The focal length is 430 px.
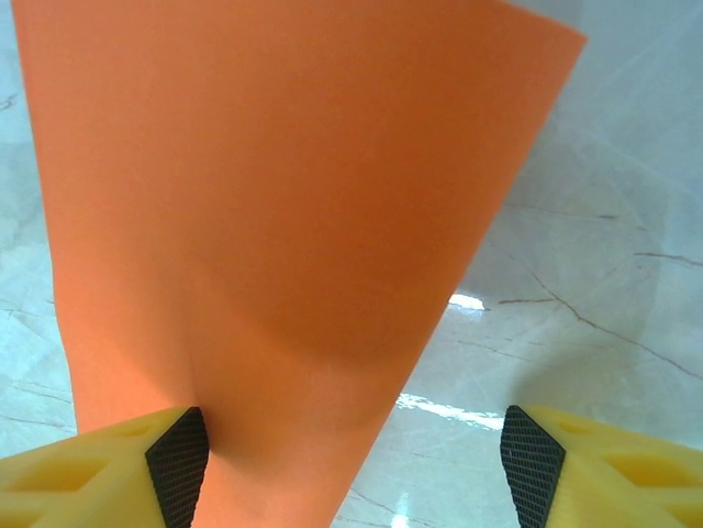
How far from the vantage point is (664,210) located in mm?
67

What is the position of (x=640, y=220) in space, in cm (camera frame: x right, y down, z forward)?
(4.8, -0.7, 6.9)

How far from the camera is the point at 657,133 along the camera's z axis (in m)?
0.062

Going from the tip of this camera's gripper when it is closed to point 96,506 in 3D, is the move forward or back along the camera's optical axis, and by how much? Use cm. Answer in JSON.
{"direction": "back", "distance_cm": 3.6}

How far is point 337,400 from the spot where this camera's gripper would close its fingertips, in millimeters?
7

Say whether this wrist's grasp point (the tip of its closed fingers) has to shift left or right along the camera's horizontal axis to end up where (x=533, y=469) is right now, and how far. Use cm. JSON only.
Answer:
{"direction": "right", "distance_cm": 3.3}

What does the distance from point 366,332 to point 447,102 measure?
0.149 feet

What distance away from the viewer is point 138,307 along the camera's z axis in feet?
0.326

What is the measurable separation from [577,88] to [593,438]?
0.056 meters

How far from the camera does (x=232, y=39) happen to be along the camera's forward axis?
0.067 metres

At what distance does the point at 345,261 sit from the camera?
0.080 m

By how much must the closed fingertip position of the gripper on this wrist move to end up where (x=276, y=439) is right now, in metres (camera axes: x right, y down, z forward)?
(-0.018, 0.007, 0.012)

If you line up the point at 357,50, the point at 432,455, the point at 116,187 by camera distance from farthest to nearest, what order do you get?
the point at 432,455, the point at 116,187, the point at 357,50

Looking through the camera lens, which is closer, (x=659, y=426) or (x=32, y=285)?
(x=659, y=426)

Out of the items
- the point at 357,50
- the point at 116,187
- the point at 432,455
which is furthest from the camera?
the point at 432,455

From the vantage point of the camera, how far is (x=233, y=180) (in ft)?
0.256

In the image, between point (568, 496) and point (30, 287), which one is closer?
point (568, 496)

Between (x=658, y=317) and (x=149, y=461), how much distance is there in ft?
0.299

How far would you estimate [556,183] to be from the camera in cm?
6.9

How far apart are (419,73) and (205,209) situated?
0.046 m

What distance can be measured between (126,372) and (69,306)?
0.072ft

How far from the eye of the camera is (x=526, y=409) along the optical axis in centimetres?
8.4

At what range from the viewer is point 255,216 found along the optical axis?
0.263ft

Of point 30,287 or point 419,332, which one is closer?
point 419,332

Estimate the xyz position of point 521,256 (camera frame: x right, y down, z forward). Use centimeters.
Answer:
(3.1, -0.2, 7.7)

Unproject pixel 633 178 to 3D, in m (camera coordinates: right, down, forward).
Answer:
(0.044, -0.013, 0.066)
